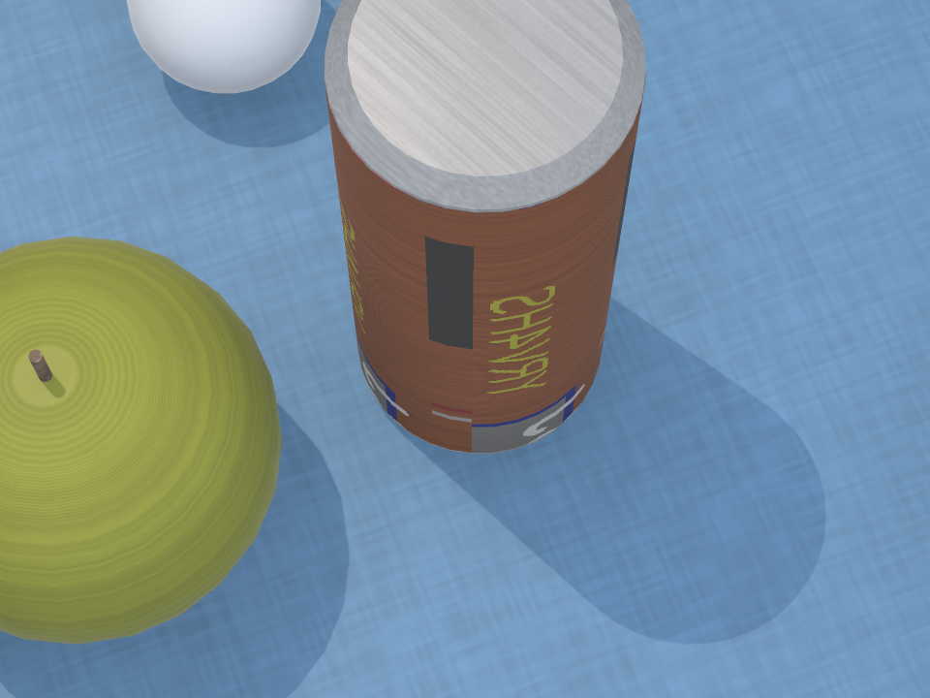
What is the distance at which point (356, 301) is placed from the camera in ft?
1.444

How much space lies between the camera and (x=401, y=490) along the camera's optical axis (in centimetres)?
47.9

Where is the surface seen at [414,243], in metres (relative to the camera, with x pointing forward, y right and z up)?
(0.379, -0.009, 0.018)

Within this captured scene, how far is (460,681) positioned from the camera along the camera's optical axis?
464 millimetres

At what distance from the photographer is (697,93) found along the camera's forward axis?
512 mm

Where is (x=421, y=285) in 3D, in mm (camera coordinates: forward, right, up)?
(395, -8, 11)

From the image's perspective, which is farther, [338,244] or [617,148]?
[338,244]

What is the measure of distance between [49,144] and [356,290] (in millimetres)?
110

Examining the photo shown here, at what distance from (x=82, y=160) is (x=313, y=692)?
13.3cm

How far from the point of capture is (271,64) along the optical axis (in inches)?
19.22

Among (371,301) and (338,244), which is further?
(338,244)

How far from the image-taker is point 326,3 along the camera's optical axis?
52.1 cm

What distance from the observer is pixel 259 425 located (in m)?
0.429

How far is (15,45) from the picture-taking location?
0.517 m

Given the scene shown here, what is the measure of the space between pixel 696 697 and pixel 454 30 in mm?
165

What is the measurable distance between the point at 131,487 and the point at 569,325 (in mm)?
87

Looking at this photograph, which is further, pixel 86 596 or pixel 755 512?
pixel 755 512
